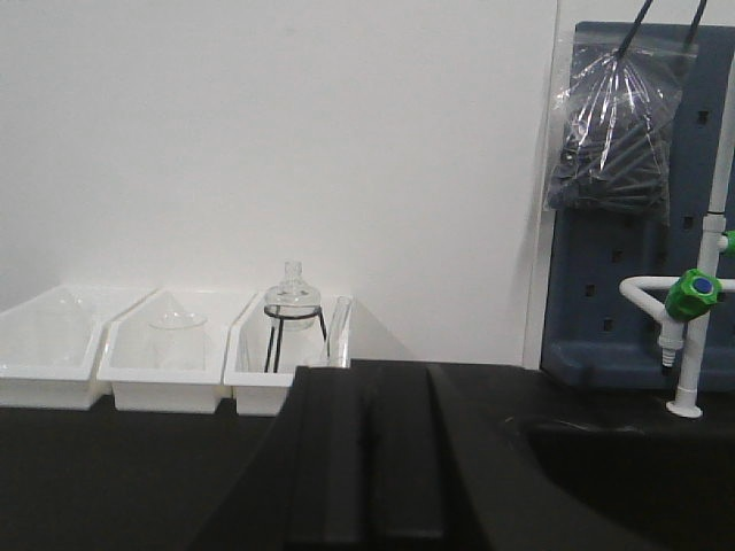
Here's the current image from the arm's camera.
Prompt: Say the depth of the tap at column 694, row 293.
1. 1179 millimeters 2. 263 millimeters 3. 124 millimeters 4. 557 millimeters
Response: 4.

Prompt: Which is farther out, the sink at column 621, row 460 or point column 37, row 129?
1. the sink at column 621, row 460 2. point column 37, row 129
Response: 2.

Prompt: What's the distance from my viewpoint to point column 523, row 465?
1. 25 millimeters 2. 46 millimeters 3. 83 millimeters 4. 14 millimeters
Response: 3.

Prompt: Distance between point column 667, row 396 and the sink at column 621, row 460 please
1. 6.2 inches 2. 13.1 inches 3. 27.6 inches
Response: 1.

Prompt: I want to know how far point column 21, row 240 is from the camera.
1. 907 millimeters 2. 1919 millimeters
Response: 1.

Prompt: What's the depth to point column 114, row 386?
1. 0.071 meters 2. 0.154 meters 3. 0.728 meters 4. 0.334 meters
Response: 3.

